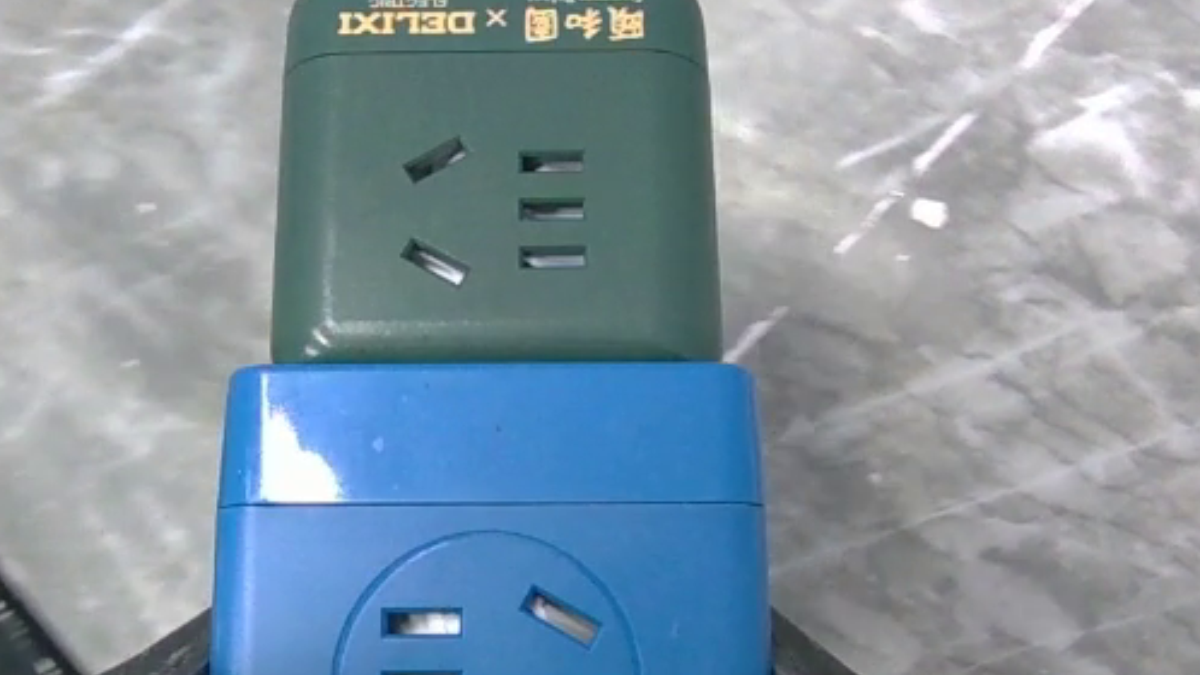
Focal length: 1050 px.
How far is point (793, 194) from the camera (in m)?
0.242
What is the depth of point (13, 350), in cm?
31.5
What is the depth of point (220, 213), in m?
0.288
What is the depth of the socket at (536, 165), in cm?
12.9
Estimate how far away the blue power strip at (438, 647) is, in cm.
10.8
